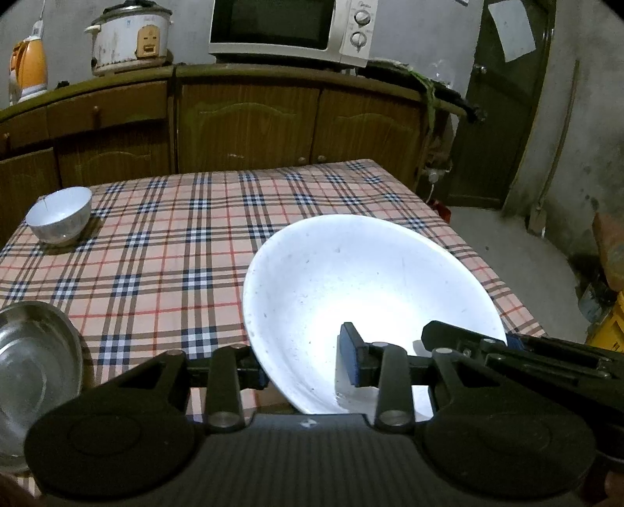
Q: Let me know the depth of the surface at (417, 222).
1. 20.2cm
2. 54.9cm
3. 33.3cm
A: 2
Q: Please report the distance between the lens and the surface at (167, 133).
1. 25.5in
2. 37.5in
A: 1
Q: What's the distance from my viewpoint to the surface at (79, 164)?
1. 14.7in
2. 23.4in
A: 2
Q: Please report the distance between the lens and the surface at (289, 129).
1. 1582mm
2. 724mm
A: 2
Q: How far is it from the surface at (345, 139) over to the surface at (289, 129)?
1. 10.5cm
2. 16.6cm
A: 2
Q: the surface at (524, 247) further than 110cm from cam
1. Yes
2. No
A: 1
